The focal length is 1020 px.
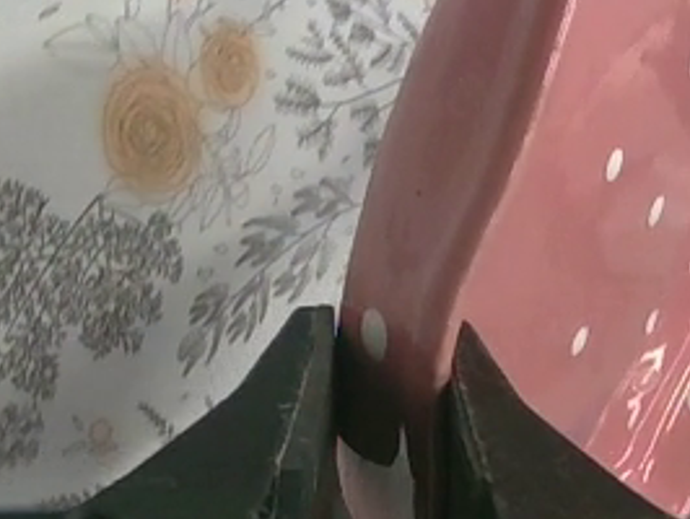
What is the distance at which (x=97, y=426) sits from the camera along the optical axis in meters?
0.298

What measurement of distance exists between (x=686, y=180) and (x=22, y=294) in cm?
17.5

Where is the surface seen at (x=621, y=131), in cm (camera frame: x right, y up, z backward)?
(5.9, 2.7, -21.2)

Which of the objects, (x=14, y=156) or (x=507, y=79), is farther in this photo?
(x=14, y=156)

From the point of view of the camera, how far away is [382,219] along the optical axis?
0.130m

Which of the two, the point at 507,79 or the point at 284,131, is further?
the point at 284,131

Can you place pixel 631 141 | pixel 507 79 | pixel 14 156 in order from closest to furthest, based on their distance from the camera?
pixel 507 79 → pixel 631 141 → pixel 14 156

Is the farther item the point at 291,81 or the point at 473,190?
the point at 291,81

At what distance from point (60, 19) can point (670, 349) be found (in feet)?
0.621

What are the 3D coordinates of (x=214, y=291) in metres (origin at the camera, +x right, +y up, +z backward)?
(-0.042, -0.010, -0.336)

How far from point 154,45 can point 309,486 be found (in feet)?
0.809

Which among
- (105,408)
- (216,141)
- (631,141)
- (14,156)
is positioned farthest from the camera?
(216,141)

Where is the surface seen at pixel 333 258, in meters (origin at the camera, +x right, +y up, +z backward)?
(-0.004, 0.001, -0.386)

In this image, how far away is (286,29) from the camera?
36.2 cm

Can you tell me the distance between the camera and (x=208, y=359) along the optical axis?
33.4cm

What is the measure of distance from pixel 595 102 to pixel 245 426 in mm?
126

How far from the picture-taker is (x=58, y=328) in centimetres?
28.7

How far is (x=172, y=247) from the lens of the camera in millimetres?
320

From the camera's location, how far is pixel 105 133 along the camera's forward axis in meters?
0.299

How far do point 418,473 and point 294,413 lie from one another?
0.030 m

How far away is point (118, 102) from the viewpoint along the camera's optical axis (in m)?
0.302

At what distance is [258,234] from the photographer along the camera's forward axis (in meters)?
0.352

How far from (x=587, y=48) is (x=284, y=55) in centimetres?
18.9
